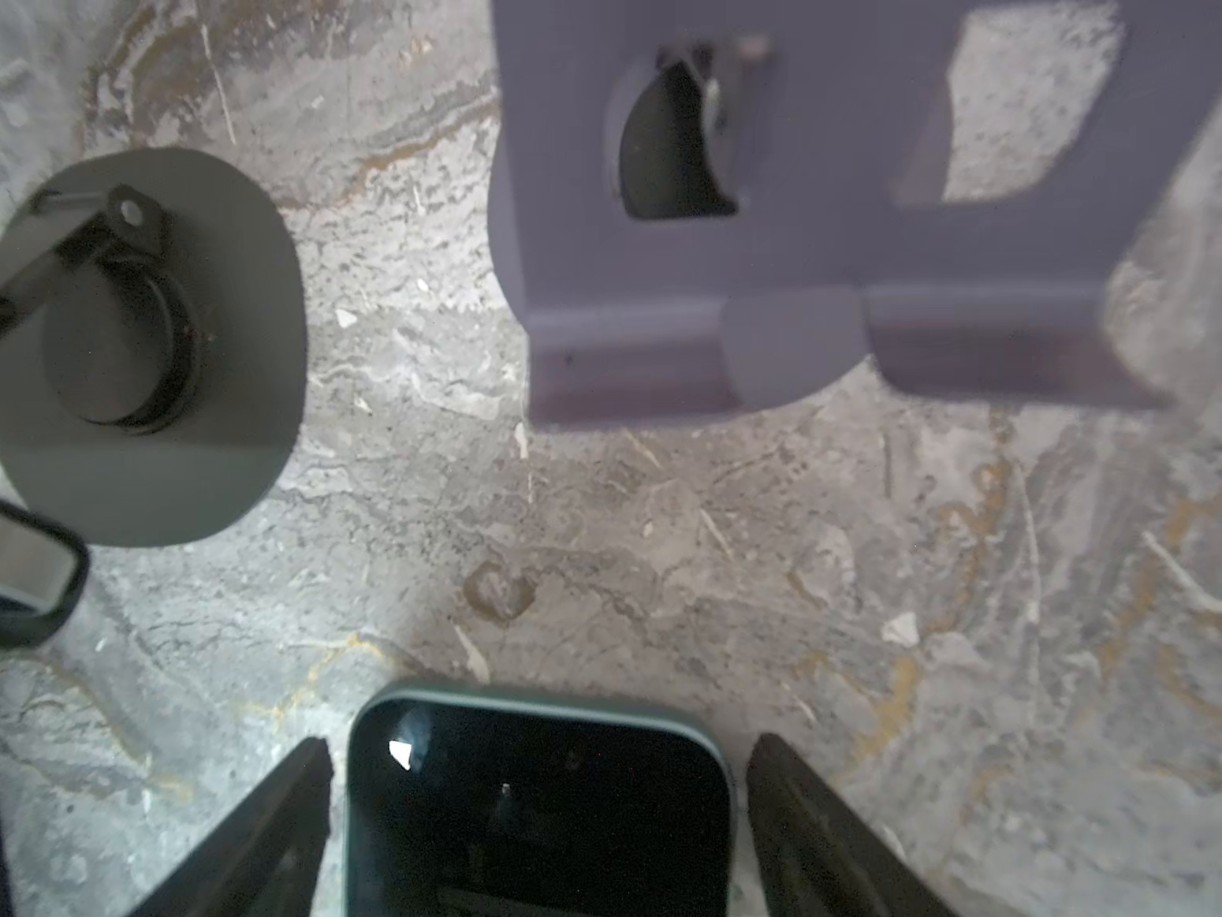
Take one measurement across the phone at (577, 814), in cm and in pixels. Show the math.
Real size ≈ 7.3 cm
Opposite edges: (346, 814), (734, 814)
Apparent size = 734 - 346 = 388 px
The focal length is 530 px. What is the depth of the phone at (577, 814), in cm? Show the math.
Distance = focal length * real size / apparent size = 530 * 7.3 / 388 = 10.0 cm
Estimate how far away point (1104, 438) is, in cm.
9.2
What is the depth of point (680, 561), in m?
0.102
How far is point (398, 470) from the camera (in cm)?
11.1
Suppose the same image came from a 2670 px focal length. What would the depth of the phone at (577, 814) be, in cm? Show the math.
Distance = focal length * real size / apparent size = 2670 * 7.3 / 388 = 50.2 cm
